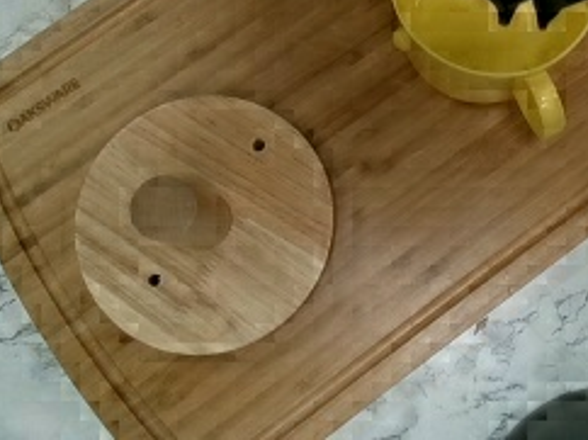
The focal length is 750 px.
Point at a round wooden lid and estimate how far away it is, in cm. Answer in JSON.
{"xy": [205, 217], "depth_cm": 36.2}
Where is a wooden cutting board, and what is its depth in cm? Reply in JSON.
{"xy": [251, 18], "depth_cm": 46.4}
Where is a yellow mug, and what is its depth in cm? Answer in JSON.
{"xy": [504, 52], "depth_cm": 45.0}
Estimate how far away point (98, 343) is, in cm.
42.7
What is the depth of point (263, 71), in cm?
45.5
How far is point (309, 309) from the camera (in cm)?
42.6
